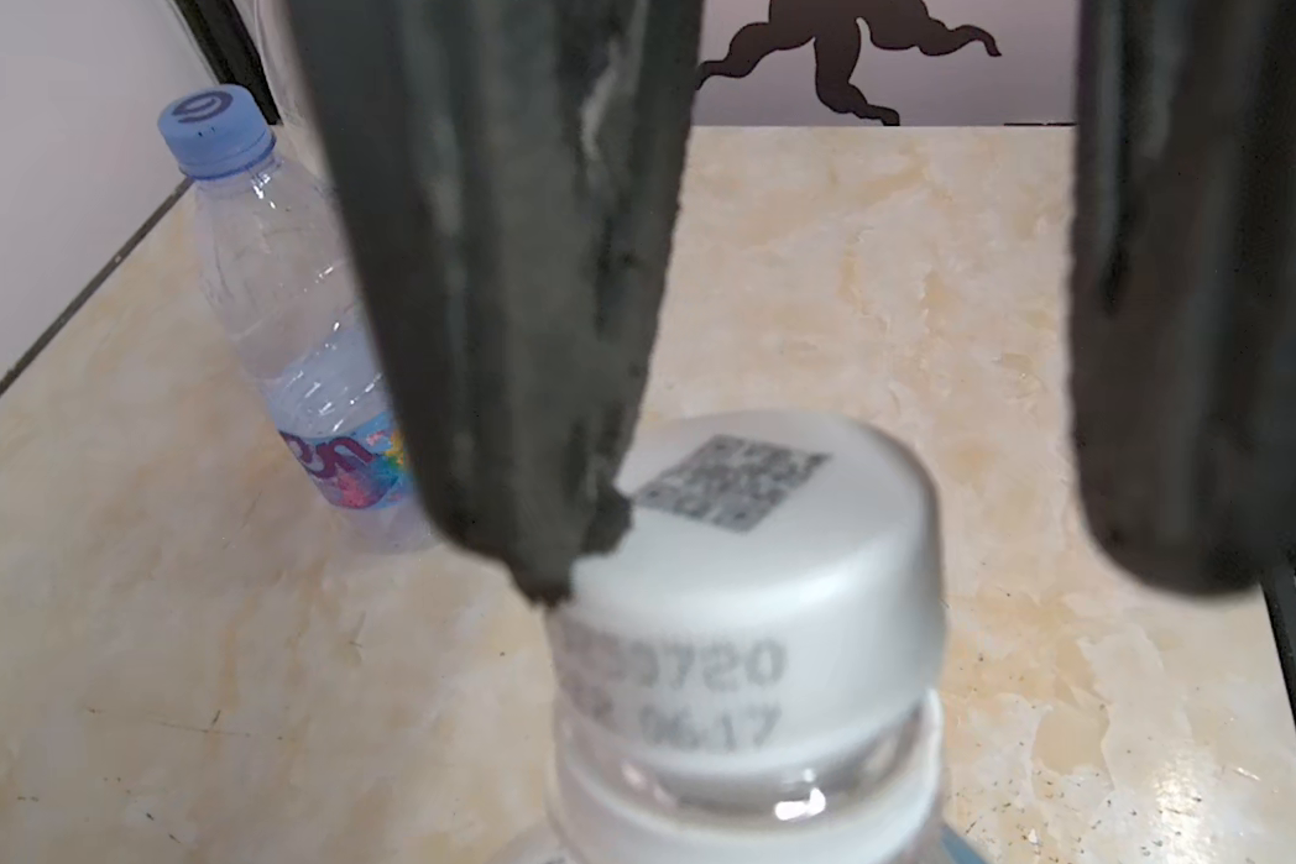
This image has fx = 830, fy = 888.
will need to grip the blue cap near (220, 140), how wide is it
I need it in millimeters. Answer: 30
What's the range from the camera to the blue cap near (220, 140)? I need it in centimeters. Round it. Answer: 27
